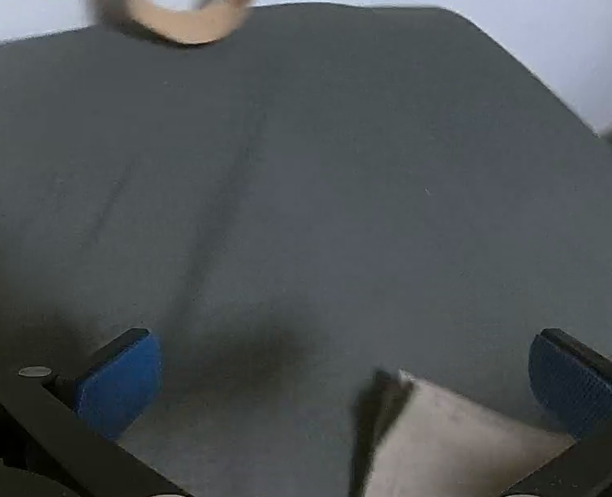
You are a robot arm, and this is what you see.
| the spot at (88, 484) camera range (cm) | 7.1 |
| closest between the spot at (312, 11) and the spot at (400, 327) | spot at (400, 327) |
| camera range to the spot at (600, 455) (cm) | 7.2 |
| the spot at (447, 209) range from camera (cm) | 31.1 |
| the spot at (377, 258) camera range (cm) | 27.3 |
